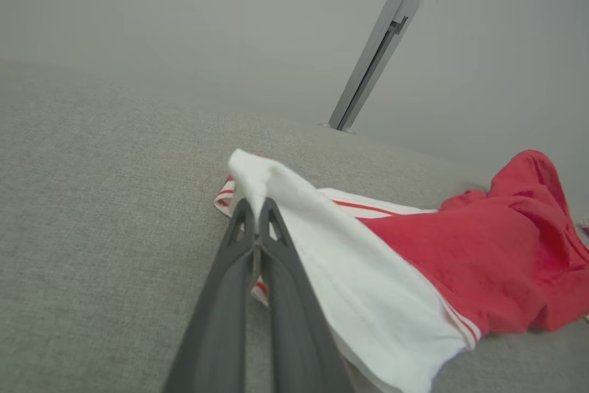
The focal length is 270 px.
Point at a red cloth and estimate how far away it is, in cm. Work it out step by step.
Location: (497, 250)
Edges: (467, 191), (525, 329)
Span in the image = √((525 − 467)² + (329 − 191)²) = 150 px
Actual span ≈ 10.7 cm
Distance from the camera = focal length × actual span / span in the image = 270 × 10.7 / 150 = 19.3 cm
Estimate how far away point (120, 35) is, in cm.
56.5
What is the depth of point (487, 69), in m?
0.578
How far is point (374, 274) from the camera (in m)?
0.123
